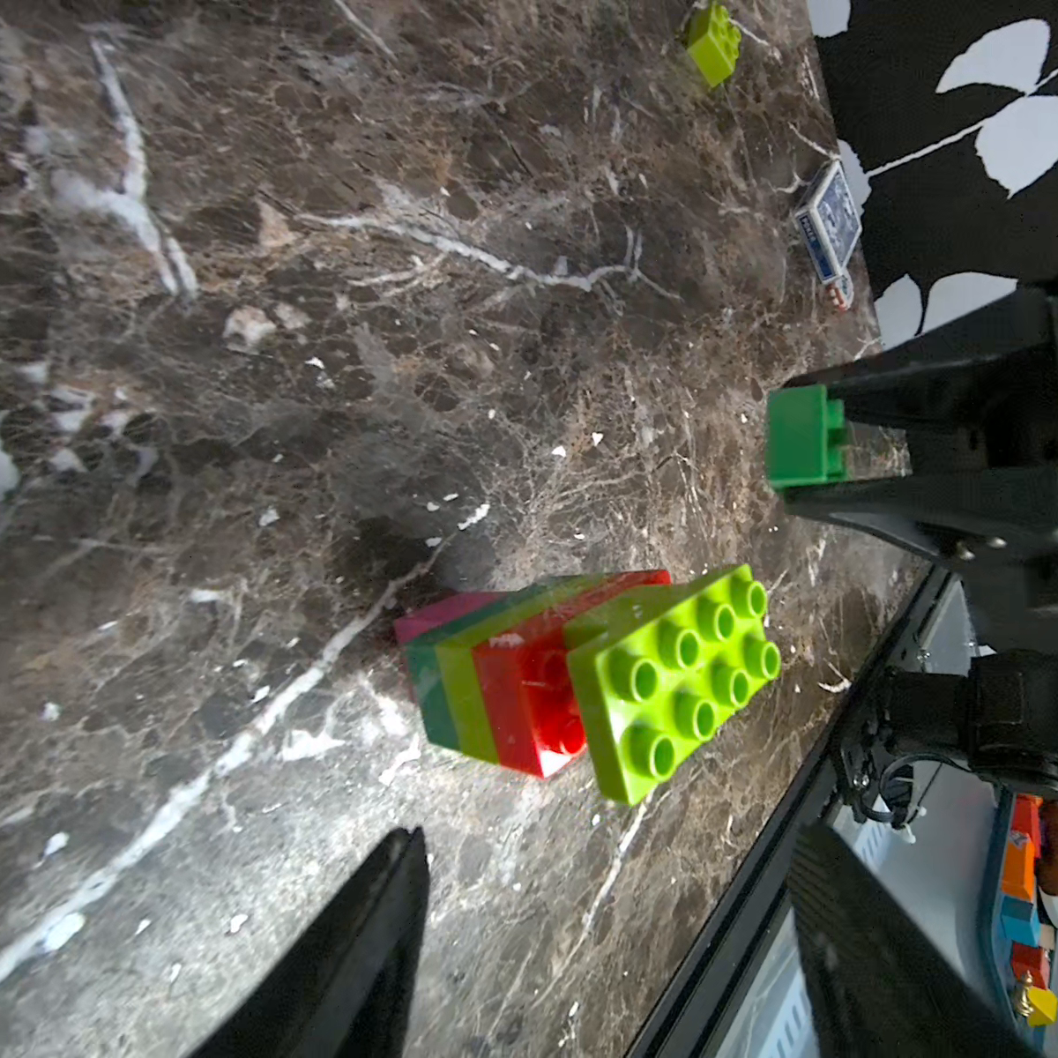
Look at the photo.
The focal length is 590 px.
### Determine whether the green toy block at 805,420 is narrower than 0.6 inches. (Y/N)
N

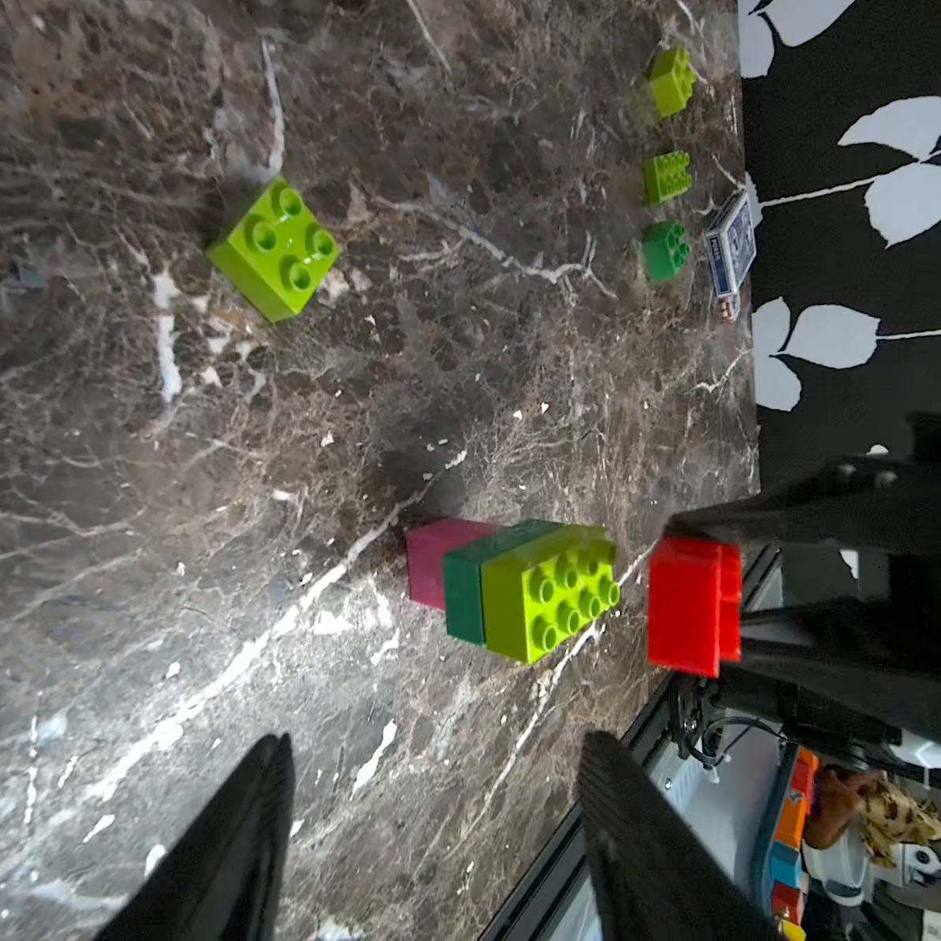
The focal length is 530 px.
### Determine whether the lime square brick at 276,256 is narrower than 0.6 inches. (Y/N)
N

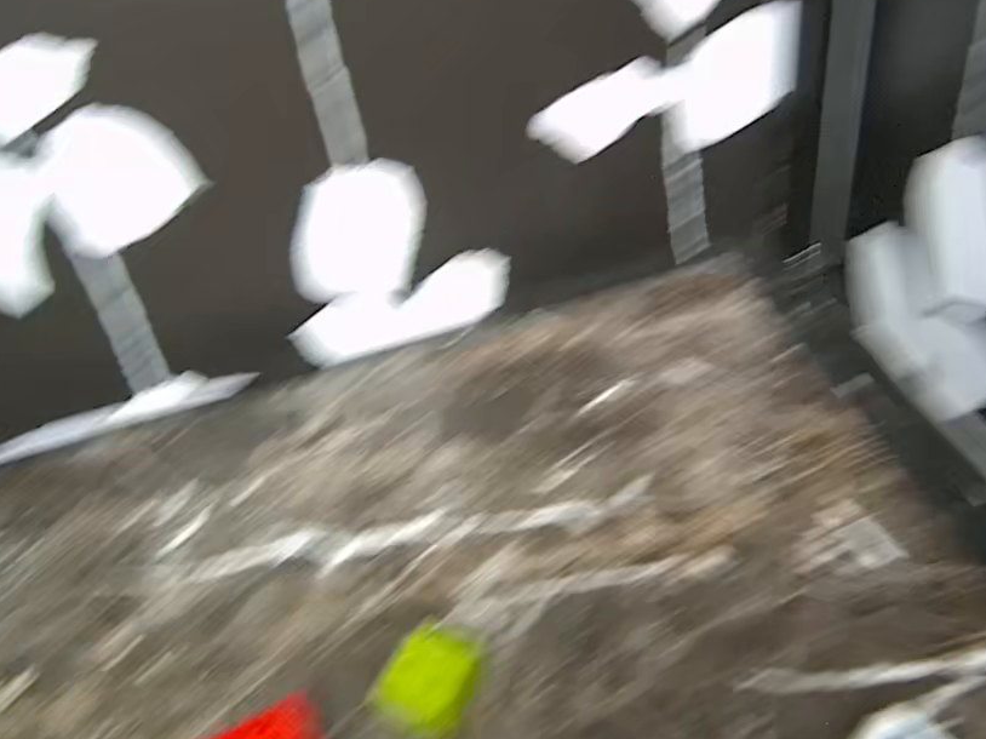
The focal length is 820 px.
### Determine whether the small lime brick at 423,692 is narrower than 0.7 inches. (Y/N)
N

